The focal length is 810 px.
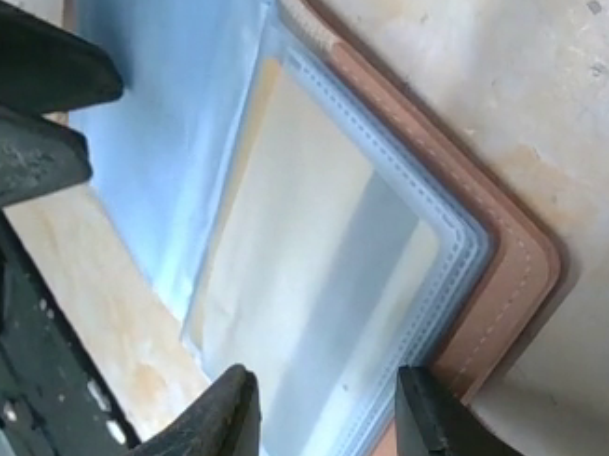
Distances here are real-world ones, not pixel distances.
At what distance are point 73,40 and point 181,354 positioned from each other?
92 mm

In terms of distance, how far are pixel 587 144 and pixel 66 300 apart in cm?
23.5

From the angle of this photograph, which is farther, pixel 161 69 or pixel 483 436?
pixel 161 69

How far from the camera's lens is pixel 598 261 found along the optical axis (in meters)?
0.117

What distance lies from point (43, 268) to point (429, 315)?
0.218m

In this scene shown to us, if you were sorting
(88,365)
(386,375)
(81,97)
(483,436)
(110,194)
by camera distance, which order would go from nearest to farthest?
(483,436) < (386,375) < (81,97) < (110,194) < (88,365)

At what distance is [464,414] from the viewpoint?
0.375 feet

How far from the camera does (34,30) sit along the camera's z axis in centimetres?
20.0

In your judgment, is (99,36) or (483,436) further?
(99,36)

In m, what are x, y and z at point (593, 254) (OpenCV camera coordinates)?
(0.043, 0.004, 0.117)

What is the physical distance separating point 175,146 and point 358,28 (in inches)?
2.68

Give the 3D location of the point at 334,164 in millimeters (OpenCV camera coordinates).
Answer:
(6, -12, 151)

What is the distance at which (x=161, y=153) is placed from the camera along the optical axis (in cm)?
20.7

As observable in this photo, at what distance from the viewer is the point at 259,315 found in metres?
0.185

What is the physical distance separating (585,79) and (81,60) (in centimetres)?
13.5

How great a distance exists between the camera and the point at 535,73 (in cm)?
11.9

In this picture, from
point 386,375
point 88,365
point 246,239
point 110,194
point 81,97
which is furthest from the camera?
point 88,365

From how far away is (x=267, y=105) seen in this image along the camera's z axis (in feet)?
0.540

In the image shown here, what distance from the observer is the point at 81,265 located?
28.6 centimetres

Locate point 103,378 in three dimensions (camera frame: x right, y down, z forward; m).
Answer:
(-0.073, 0.055, 0.295)

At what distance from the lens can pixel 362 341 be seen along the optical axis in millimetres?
155

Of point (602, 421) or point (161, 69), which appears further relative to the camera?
point (161, 69)

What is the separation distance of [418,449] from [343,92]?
0.213 ft
